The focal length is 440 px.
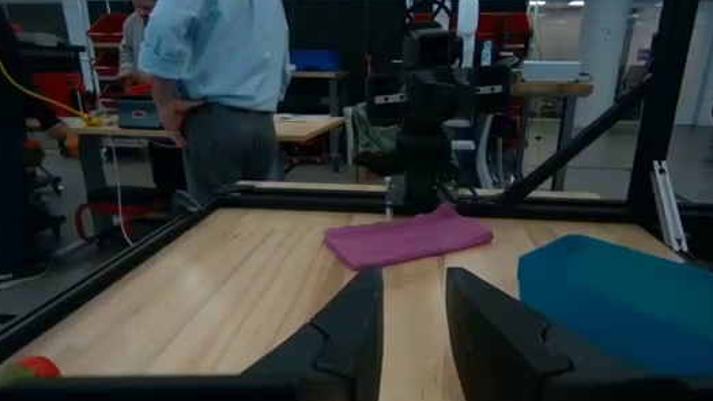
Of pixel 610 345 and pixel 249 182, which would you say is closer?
pixel 610 345

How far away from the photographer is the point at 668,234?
0.632 m

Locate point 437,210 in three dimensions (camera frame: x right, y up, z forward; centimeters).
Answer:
(13.8, -1.6, 74.4)

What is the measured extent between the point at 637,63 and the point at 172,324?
226.07 inches

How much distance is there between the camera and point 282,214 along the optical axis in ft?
2.535

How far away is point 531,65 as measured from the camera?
7.470 feet

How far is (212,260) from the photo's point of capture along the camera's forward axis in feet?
1.926

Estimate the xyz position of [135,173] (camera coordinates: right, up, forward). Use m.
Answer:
(-1.553, 0.190, 3.157)

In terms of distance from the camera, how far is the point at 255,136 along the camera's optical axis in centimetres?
158.2

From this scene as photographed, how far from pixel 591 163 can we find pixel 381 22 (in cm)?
256.3

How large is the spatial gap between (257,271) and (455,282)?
485 mm

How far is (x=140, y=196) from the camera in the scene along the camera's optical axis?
117.85 inches

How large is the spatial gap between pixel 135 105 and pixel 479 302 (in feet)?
8.562

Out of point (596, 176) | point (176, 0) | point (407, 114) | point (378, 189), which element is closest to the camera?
point (407, 114)

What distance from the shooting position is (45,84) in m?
2.802

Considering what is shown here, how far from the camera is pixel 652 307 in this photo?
42.5 cm

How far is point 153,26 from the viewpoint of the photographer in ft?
4.344

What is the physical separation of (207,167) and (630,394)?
1.591m

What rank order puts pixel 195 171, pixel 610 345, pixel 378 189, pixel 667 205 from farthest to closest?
pixel 195 171 > pixel 378 189 > pixel 667 205 > pixel 610 345

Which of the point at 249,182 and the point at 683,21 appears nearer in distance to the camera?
the point at 683,21

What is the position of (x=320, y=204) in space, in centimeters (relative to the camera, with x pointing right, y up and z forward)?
(-6.5, -0.8, 80.9)

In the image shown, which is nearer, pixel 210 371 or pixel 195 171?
pixel 210 371

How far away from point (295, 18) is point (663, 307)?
497.8 centimetres
